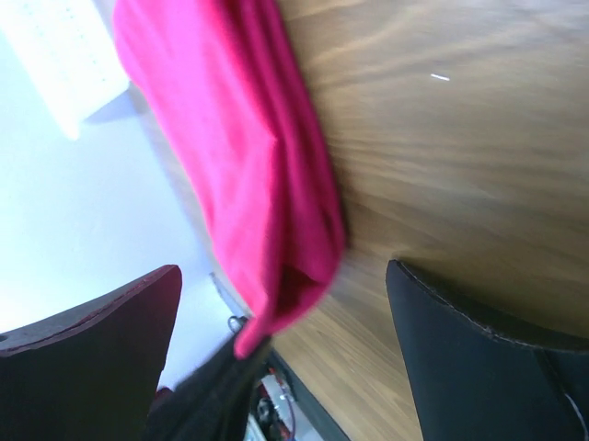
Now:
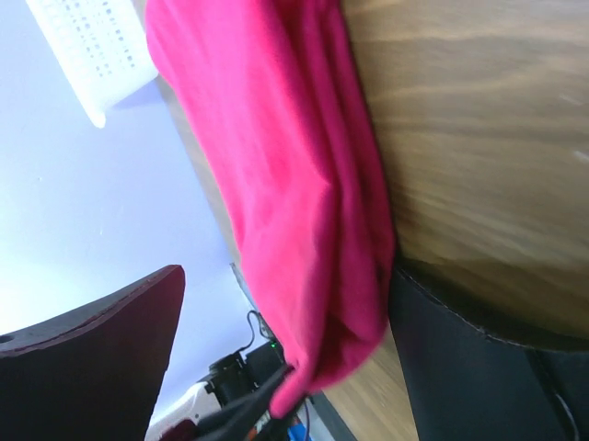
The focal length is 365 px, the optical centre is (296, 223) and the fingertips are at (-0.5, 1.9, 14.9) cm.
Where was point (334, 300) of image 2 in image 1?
[288, 247]
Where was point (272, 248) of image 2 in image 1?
[237, 216]
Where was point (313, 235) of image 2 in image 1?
[266, 186]
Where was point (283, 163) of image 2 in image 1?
[240, 134]
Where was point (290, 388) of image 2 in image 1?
[252, 330]
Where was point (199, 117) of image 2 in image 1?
[167, 111]
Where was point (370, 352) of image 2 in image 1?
[322, 291]
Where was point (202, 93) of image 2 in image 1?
[168, 87]
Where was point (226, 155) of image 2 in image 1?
[193, 143]
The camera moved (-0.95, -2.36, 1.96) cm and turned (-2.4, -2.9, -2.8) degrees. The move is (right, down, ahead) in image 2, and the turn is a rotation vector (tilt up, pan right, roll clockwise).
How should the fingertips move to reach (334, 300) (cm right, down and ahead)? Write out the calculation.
In image 1: (288, 247)
Lens distortion: small
Without the rotation = (288, 247) rotated by (2.4, 2.9, 2.8) degrees = (306, 232)
Parallax in y = 232 - 300 = -68 px
Pixels from centre = 232 - 223 = 9 px
Depth = (focal length * move down - pixels from centre * move ahead) / parallax = (365 * (-2.36) - 9 * 1.96) / (-68) = (-861.4 - 17.64) / (-68) = -879.04 / (-68) = 12.9 cm
Right of the camera = (x - centre x) * depth / focal length = (334 - 296) * 12.9 / 365 = 1.3 cm
Down from the camera = (y - centre y) * depth / focal length = (300 - 223) * 12.9 / 365 = 2.7 cm
From the fingertips = (right, down, depth) - fingertips = (1.3, 2.7, 12.9) - (-0.5, 1.9, 14.9) = (1.8, 0.8, -2.0) cm
If I closed now, would that point be between the fingertips? yes
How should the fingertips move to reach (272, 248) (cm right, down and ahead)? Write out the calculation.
In image 1: (237, 216)
Lens distortion: small
Without the rotation = (237, 216) rotated by (2.4, 2.9, 2.8) degrees = (257, 198)
Parallax in y = 198 - 248 = -50 px
Pixels from centre = 198 - 223 = -25 px
Depth = (focal length * move down - pixels from centre * move ahead) / parallax = (365 * (-2.36) - (-25) * 1.96) / (-50) = (-861.4 - (-49)) / (-50) = -812.4 / (-50) = 16.2 cm
Right of the camera = (x - centre x) * depth / focal length = (272 - 296) * 16.2 / 365 = -1.1 cm
Down from the camera = (y - centre y) * depth / focal length = (248 - 223) * 16.2 / 365 = 1.1 cm
From the fingertips = (right, down, depth) - fingertips = (-1.1, 1.1, 16.2) - (-0.5, 1.9, 14.9) = (-0.6, -0.8, 1.3) cm
If I closed now, would that point be between the fingertips? maybe
